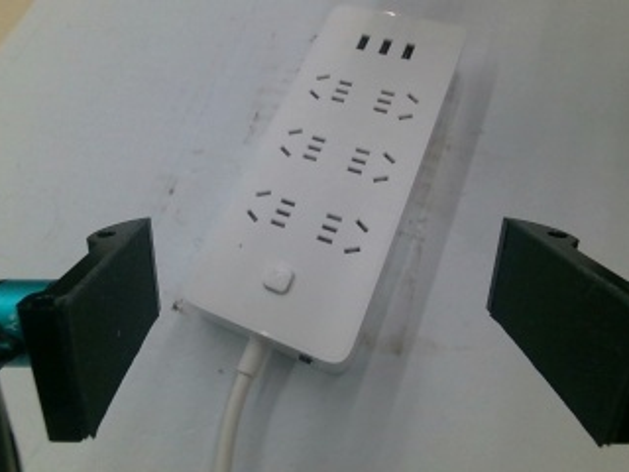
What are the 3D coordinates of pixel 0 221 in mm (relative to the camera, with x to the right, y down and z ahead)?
(-204, -10, 262)

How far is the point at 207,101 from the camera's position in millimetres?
291

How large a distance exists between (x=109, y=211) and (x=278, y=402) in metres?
0.156

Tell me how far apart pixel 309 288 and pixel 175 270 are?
0.087m

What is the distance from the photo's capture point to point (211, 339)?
0.727 feet

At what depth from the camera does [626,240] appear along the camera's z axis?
9.06 inches

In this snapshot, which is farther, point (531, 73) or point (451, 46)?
point (531, 73)

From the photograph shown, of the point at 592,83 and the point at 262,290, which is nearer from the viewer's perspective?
the point at 262,290

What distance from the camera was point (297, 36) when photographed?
31.0 cm

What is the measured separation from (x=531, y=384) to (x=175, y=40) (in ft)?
1.058

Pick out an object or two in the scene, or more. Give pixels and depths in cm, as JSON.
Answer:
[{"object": "mat", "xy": [67, 128], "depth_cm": 29.1}, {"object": "strip", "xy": [341, 187], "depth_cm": 22.1}]

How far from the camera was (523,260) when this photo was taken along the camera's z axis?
0.323 feet

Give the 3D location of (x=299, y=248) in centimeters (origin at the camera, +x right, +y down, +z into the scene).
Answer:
(-0.8, 0.6, 20.8)

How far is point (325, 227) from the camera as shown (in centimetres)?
21.2

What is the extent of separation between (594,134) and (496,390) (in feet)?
0.532

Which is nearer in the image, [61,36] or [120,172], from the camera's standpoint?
[120,172]

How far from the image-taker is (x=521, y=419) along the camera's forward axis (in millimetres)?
198

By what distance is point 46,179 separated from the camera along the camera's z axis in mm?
273
